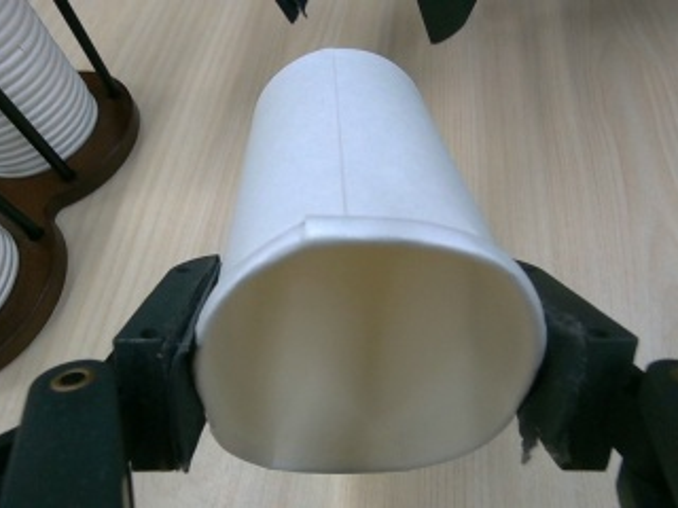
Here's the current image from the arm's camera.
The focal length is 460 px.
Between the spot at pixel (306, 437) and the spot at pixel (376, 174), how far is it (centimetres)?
4.7 cm or so.

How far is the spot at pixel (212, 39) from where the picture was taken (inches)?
The depth is 12.1 in.

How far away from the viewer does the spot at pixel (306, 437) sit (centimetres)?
The depth is 8.0 cm.

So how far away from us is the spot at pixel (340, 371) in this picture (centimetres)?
The spot at pixel (340, 371) sits about 7.1 cm away.

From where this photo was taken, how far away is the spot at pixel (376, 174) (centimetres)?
Looks like 7.1 cm.

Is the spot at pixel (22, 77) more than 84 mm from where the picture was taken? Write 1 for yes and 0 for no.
1

